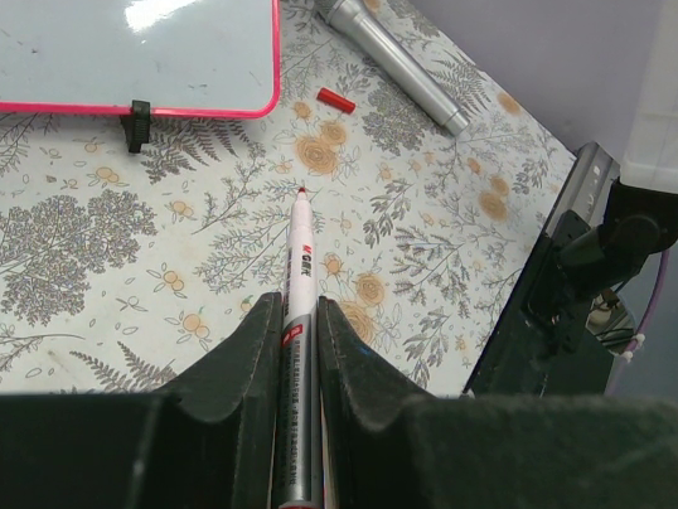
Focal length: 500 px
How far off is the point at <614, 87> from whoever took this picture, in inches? around 27.7 inches
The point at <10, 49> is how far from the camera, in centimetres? around 31.1 centimetres
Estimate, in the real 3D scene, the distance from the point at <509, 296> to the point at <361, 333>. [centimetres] around 19.4 centimetres
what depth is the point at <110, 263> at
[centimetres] around 32.7 centimetres
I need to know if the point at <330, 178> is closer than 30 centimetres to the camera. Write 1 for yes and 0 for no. 0
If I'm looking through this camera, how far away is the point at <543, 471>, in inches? around 1.3 inches
